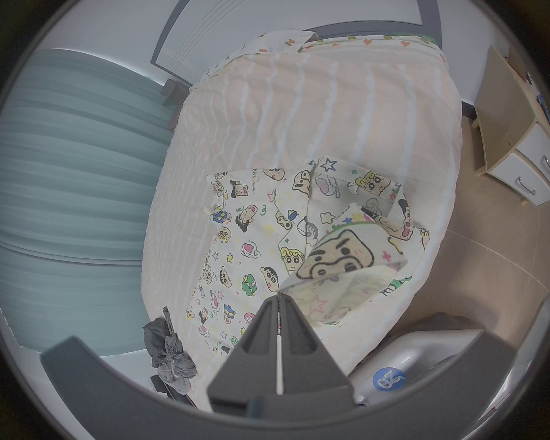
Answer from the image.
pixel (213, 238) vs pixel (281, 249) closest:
Pixel (281, 249)
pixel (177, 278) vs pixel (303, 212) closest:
Pixel (303, 212)
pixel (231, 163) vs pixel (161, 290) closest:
Pixel (231, 163)
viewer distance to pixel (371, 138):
20 centimetres
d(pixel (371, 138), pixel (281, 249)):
24 centimetres
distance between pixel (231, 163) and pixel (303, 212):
27 centimetres
